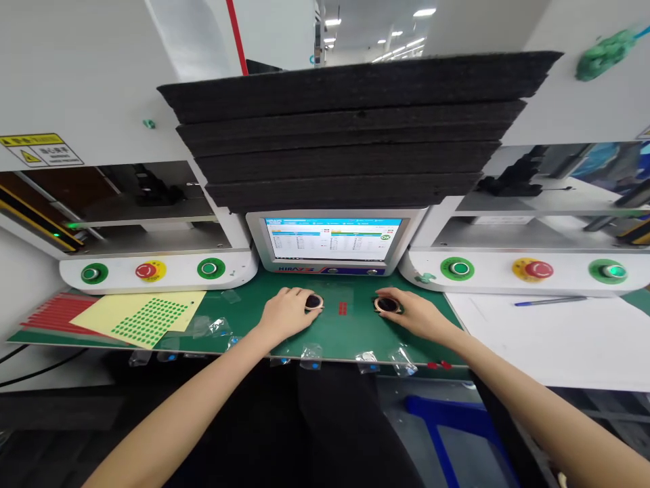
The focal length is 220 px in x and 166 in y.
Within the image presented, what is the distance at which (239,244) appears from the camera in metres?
0.416

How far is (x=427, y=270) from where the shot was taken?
1.468ft

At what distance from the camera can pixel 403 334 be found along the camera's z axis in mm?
392

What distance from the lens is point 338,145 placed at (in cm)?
22.1

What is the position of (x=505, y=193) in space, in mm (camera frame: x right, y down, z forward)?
(347, -131, 477)

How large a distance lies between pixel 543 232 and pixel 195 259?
72.5 centimetres

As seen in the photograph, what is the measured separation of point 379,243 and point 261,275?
0.891 ft

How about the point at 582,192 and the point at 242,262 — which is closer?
the point at 242,262

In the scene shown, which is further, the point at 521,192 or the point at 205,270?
the point at 521,192

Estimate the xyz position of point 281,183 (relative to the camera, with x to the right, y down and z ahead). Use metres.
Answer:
(-0.052, -0.093, 0.248)

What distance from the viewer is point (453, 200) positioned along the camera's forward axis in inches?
14.17

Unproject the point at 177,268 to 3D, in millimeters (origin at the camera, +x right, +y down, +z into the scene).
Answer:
(-312, 68, 419)

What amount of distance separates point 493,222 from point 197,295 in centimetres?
66.3

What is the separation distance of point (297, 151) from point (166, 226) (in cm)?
43.7

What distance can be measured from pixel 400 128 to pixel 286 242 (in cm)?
27.2

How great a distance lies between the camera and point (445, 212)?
371 millimetres

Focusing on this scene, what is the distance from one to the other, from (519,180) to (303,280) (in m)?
0.495

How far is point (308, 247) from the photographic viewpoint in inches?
16.08

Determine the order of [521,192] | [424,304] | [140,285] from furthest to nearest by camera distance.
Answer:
[521,192]
[140,285]
[424,304]

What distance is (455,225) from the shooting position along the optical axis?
51.6 cm

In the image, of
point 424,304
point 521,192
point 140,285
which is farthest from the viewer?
point 521,192

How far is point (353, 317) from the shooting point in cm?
41.0

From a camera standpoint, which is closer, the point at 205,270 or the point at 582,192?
the point at 205,270
